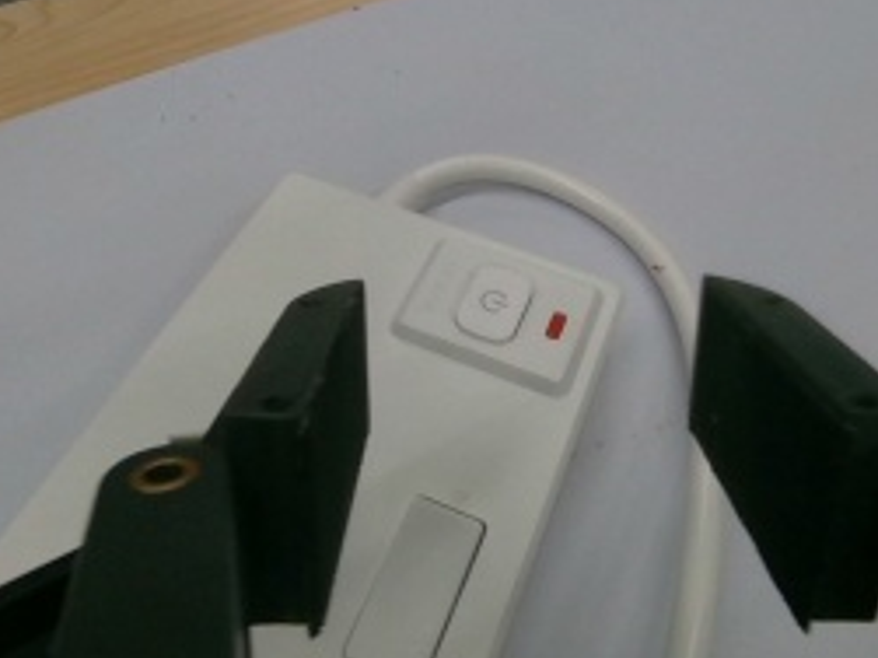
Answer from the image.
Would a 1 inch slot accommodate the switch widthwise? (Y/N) Y
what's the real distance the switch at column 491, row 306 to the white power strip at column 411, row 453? 1.4 inches
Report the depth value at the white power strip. 5.6 inches
